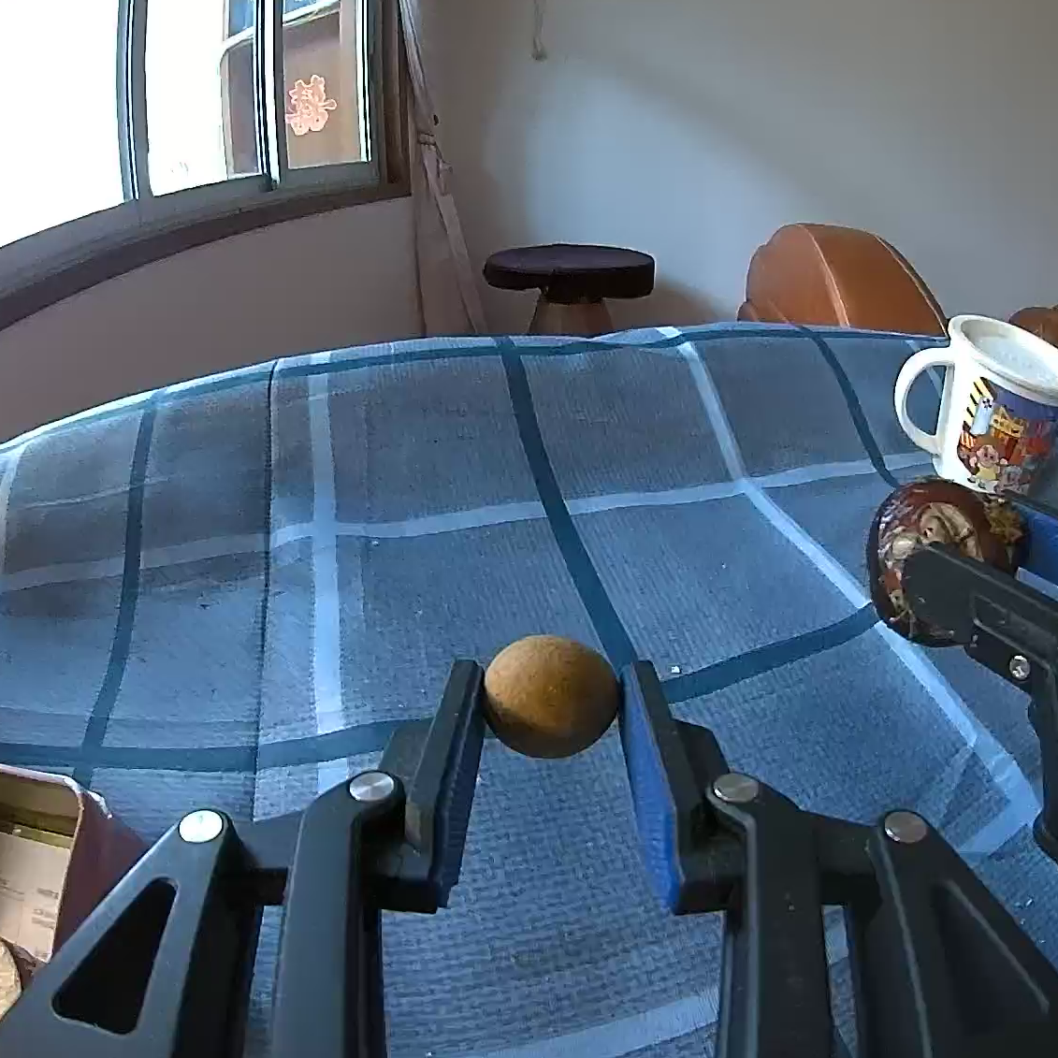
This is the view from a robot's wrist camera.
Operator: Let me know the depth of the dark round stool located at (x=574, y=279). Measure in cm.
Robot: About 183 cm
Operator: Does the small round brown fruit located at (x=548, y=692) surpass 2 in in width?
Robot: No
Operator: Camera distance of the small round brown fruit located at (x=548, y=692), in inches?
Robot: About 4 in
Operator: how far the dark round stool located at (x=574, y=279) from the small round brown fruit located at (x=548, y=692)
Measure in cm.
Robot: About 194 cm
